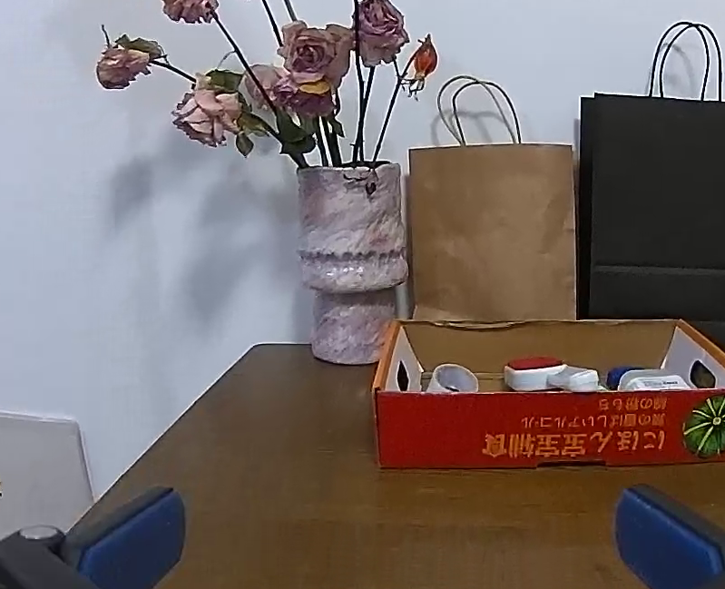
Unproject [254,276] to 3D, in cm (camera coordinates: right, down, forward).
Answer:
(-15.3, -2.6, 95.6)

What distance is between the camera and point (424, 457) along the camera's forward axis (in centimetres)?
55.1

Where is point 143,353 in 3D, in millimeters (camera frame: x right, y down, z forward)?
(-340, 89, 1014)

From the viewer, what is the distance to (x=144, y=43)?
0.753 m

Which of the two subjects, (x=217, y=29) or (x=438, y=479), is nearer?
(x=438, y=479)

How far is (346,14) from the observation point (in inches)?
33.55

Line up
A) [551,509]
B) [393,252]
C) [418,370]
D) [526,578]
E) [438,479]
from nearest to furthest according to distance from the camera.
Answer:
1. [526,578]
2. [551,509]
3. [438,479]
4. [418,370]
5. [393,252]

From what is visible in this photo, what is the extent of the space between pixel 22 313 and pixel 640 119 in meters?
0.976

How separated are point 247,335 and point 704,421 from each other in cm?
65.1

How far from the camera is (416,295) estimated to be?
0.872 meters

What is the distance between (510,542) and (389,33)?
19.63 inches

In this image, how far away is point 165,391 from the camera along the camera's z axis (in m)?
1.022

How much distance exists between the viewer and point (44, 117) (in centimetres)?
95.8

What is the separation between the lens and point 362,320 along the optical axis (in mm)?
822

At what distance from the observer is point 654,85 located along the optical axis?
802 millimetres

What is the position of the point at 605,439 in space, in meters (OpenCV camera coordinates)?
(0.201, 0.120, 0.528)

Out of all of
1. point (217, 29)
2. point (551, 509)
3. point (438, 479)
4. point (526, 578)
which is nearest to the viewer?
point (526, 578)

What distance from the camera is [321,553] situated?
444 mm

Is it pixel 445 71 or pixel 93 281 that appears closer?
pixel 445 71

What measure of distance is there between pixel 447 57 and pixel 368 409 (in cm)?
46.6

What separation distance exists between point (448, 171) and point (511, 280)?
0.157 meters

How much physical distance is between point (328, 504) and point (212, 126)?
406mm
